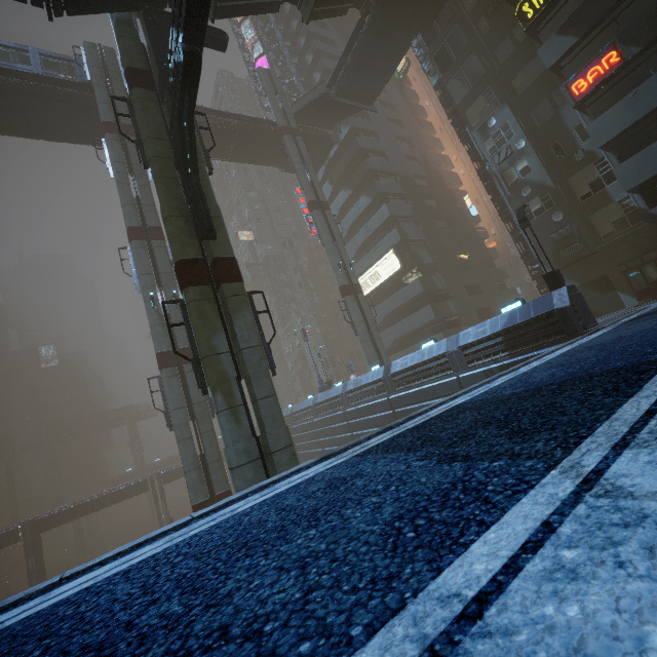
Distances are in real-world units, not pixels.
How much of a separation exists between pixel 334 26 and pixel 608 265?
46.3 metres

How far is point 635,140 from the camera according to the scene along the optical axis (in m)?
17.7

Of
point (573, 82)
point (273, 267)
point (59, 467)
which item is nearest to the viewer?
point (573, 82)

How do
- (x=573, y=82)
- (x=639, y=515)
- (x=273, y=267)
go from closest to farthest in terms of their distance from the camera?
(x=639, y=515), (x=573, y=82), (x=273, y=267)

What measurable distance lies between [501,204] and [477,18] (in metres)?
14.3

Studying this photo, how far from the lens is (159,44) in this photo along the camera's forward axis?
44.9 ft

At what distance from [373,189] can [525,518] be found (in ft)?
127

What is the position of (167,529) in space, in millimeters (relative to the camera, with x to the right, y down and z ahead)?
(-1842, 2301, 3766)

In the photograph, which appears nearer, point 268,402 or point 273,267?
point 268,402

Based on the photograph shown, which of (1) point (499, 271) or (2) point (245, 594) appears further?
(1) point (499, 271)

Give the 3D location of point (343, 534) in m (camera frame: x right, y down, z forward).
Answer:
(0.09, 1.19, 1.89)

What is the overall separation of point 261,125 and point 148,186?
16.0 m

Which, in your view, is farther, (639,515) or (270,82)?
(270,82)

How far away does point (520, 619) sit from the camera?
2.95ft

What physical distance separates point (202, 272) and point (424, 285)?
2598 centimetres

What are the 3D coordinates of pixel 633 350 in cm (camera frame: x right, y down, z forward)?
(422, 30, 454)

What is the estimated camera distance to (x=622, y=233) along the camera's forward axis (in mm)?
20781

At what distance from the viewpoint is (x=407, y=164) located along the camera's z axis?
132 ft

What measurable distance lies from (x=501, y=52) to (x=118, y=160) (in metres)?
29.4

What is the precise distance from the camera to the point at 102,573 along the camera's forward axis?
295 centimetres

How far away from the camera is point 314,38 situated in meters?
41.8

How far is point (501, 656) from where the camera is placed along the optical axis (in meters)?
0.81

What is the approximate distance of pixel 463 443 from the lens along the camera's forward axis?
9.52ft
